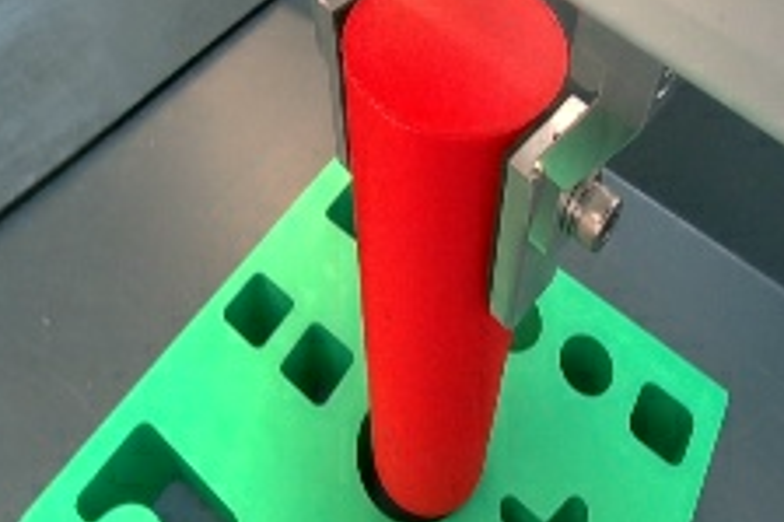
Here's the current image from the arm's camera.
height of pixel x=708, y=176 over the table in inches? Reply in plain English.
It's 1.2 in up.
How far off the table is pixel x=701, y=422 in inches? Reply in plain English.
Its height is 1.9 in.
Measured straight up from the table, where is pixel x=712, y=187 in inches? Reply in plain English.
Its height is 1.0 in.
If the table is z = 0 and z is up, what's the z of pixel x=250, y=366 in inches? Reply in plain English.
It's 1.9 in up.
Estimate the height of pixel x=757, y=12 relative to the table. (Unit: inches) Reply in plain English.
Its height is 9.5 in.
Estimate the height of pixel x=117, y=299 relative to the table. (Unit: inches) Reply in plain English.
Its height is 0.0 in.
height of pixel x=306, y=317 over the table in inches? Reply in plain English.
It's 1.9 in up.
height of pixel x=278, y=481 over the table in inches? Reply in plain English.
It's 1.9 in up.
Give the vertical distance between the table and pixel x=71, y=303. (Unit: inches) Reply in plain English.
It's 0.0 in up.
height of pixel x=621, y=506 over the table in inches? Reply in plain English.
It's 1.9 in up.
